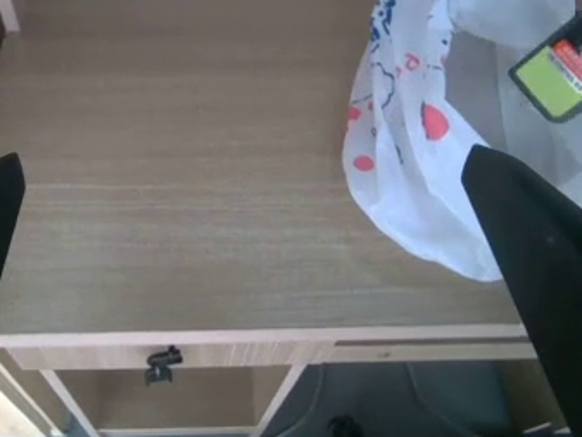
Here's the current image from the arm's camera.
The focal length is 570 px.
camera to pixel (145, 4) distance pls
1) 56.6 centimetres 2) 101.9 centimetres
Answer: 1
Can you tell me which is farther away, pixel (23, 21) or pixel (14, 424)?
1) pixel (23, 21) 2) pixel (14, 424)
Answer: 2
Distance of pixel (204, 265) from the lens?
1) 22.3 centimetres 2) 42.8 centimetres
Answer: 2
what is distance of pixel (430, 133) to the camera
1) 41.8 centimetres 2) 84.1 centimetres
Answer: 1
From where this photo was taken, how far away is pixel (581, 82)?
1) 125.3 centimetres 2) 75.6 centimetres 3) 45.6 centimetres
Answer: 3
